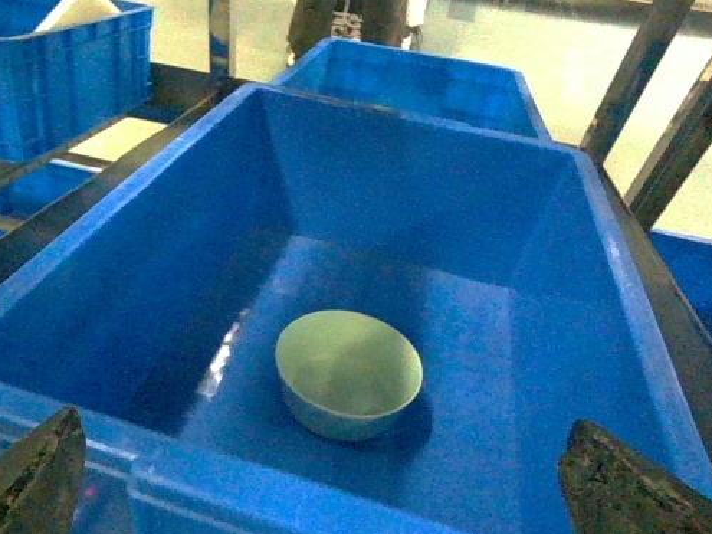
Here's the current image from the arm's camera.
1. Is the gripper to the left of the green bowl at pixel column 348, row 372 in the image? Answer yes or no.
yes
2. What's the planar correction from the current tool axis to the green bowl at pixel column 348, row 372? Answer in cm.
5.3 cm to the right / 24.8 cm down
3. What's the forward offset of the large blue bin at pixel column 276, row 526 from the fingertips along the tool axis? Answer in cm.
roughly 6.1 cm
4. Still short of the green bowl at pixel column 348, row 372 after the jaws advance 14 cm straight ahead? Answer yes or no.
yes
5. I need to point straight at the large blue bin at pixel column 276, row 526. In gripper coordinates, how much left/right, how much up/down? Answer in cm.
0.9 cm to the left / 10.1 cm down
